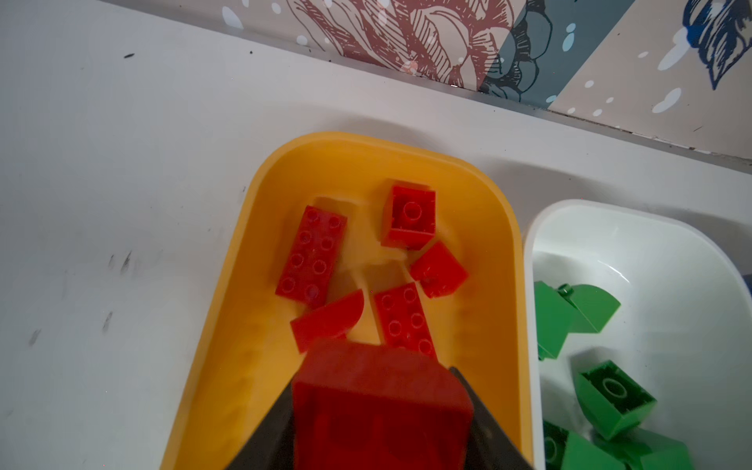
How far do the fingertips need to slide left or right to match up with the white container located at (677, 335)? Answer: 0.235 m right
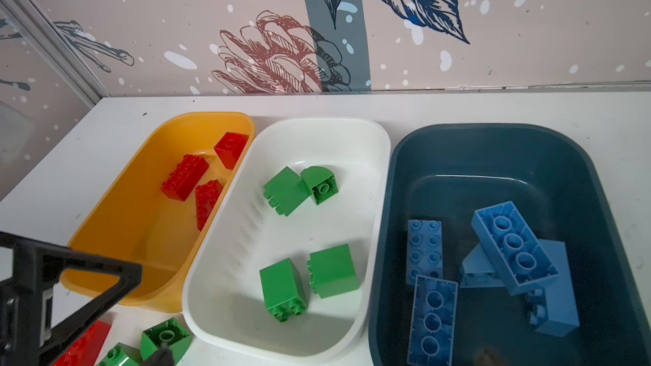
How far do the fingertips need to slide left or right to match up with the small blue brick located at (423, 231)? Answer: 0.098 m right
